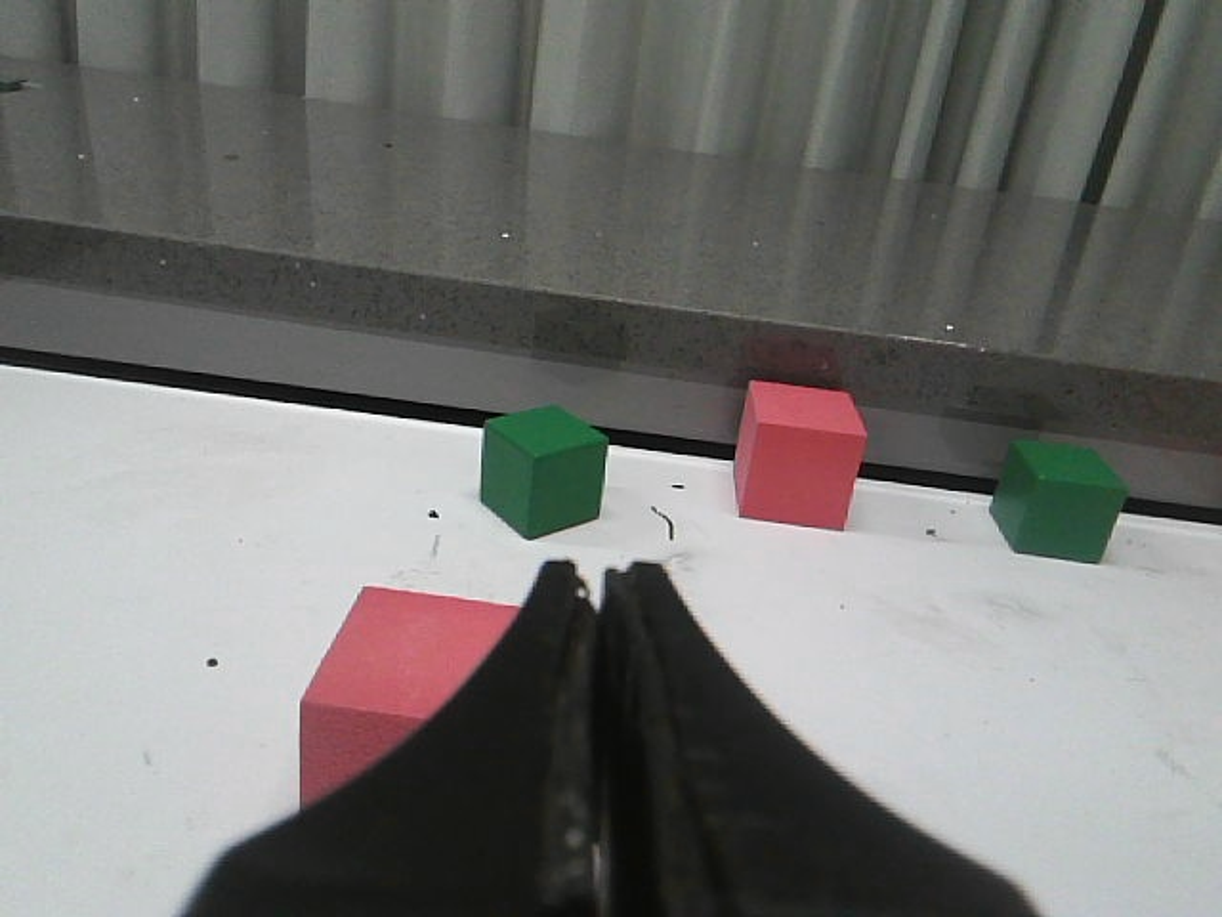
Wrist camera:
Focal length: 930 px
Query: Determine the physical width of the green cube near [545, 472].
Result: ~6.5 cm
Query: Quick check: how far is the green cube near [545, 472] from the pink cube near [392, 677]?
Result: ~18.9 cm
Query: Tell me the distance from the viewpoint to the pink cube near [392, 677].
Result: ~28.9 cm
